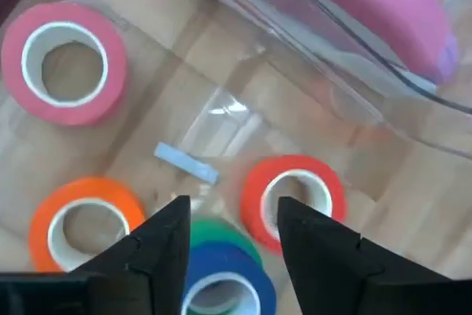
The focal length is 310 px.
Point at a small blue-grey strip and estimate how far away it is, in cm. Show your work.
Pixel: (185, 165)
Opposite edges: (155, 147), (219, 179)
Size in the image = √((219 − 155)² + (179 − 147)²) = 72 px
Real size ≈ 4.7 cm
Distance = focal length × real size ÷ size in the image = 310 × 4.7 ÷ 72 = 20.2 cm
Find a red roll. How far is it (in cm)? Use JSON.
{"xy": [332, 187], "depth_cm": 19.7}
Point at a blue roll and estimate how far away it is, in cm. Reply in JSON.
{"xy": [225, 284], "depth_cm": 16.9}
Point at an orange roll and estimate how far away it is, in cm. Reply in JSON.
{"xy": [83, 220], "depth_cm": 19.1}
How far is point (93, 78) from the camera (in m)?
0.188
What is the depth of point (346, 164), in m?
0.228
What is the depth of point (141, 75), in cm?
19.4
